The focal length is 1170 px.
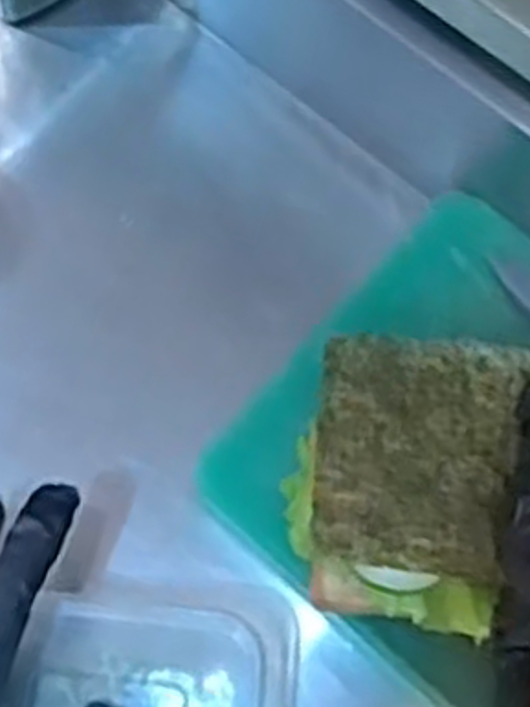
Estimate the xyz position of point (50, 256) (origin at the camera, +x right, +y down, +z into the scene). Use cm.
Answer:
(-10.8, -4.9, 58.1)

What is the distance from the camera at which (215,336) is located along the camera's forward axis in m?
0.572

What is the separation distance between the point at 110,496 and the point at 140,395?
0.164ft

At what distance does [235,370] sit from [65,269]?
100mm

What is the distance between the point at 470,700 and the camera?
48.7 cm

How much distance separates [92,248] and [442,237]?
0.174m

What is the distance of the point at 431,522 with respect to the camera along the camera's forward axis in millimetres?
465

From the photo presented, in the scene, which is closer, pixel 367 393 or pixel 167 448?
pixel 367 393

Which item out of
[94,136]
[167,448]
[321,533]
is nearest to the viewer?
[321,533]

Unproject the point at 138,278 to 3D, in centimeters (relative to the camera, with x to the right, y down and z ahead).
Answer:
(-6.3, -3.8, 58.1)

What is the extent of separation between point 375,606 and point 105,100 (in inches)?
11.96

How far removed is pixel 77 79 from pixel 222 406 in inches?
7.87

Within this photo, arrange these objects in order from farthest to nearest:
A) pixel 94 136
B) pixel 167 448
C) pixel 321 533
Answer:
pixel 94 136 → pixel 167 448 → pixel 321 533

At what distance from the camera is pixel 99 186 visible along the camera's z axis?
0.600m

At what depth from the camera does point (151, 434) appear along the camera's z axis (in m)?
0.553

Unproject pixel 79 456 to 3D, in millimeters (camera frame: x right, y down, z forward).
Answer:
(-86, 47, 547)

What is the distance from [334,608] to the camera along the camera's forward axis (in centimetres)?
48.4

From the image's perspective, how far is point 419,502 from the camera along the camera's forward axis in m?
0.469

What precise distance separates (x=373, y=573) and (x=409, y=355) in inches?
3.56

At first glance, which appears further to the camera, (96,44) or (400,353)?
(96,44)

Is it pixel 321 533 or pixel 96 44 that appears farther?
pixel 96 44

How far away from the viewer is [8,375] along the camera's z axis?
0.559 metres

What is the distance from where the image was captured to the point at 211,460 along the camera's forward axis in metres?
0.530
